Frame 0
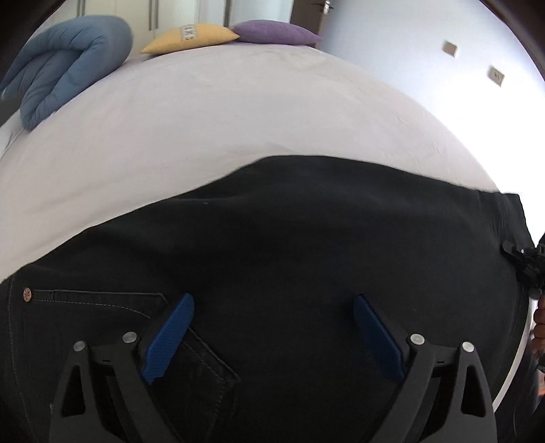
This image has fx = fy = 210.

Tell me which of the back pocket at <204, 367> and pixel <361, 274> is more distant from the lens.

pixel <361, 274>

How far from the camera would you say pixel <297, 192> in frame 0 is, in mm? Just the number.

141

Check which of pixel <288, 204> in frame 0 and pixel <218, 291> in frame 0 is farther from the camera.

pixel <288, 204> in frame 0

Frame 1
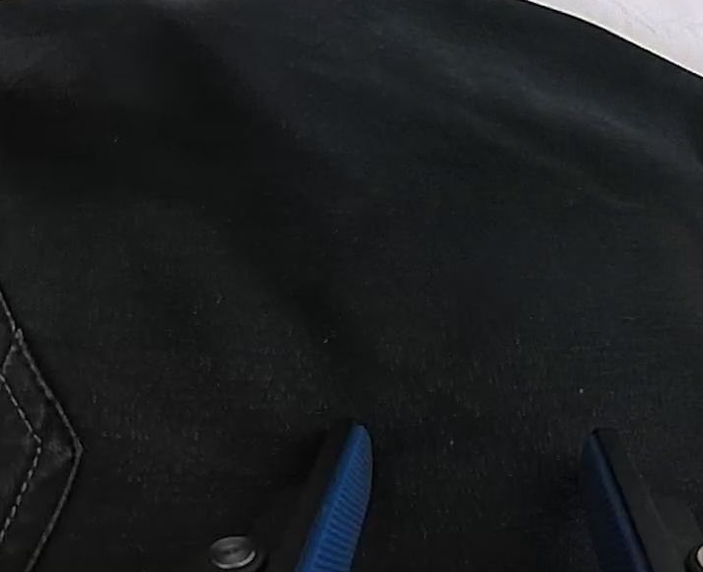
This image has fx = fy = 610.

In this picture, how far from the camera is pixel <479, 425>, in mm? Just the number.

121

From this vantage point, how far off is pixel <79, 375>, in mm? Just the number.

111

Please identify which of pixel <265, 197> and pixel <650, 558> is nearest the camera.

pixel <650, 558>

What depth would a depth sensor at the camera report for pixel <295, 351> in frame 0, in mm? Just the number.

102

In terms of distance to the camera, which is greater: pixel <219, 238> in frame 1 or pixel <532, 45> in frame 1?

pixel <532, 45> in frame 1

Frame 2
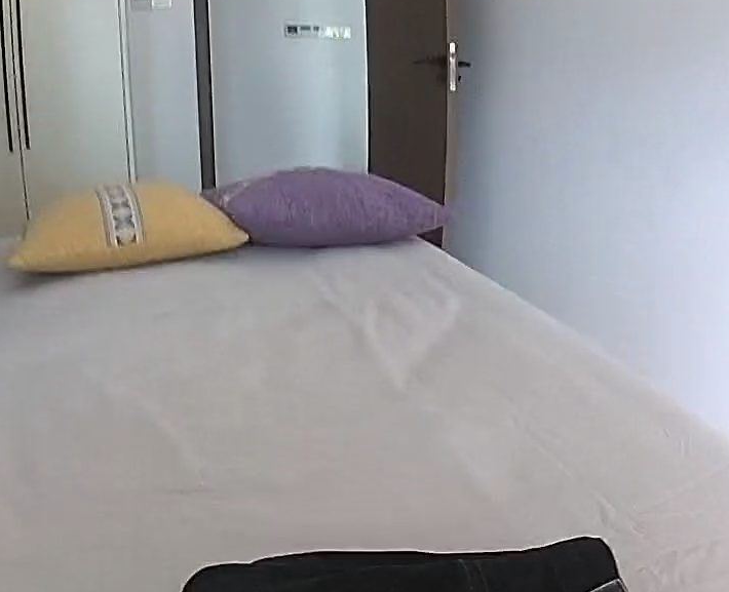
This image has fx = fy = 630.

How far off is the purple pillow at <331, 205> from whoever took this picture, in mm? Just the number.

1079

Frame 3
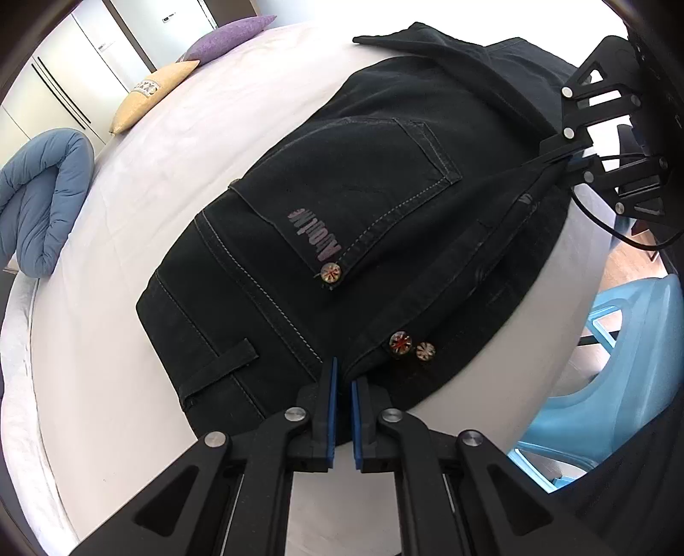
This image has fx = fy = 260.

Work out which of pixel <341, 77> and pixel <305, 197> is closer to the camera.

pixel <305, 197>

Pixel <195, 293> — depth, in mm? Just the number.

161

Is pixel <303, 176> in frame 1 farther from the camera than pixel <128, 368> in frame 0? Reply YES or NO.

YES

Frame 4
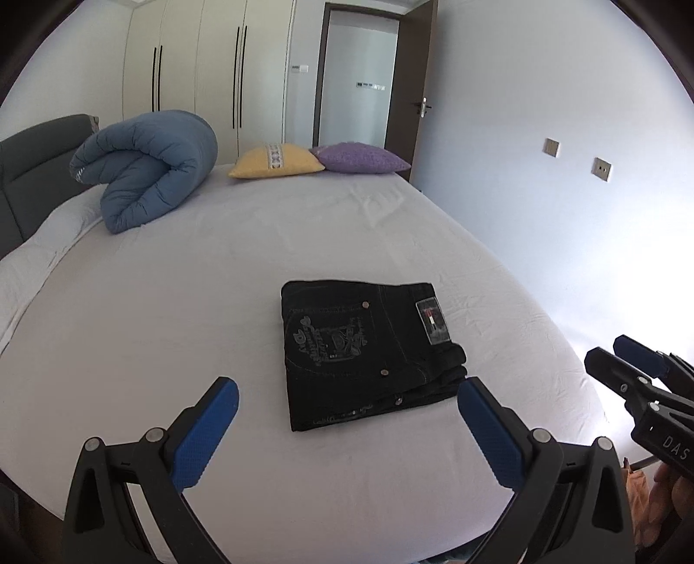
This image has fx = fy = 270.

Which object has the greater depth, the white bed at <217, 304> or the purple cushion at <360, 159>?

purple cushion

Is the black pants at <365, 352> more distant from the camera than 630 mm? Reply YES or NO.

NO

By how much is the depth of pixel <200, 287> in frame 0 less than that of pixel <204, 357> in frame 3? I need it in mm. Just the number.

35

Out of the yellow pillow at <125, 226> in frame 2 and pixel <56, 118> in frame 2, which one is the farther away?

pixel <56, 118> in frame 2

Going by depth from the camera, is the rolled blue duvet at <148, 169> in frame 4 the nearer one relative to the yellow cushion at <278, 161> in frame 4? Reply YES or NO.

YES

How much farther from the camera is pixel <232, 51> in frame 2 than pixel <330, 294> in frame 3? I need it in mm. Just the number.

2916

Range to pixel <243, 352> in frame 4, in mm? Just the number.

411

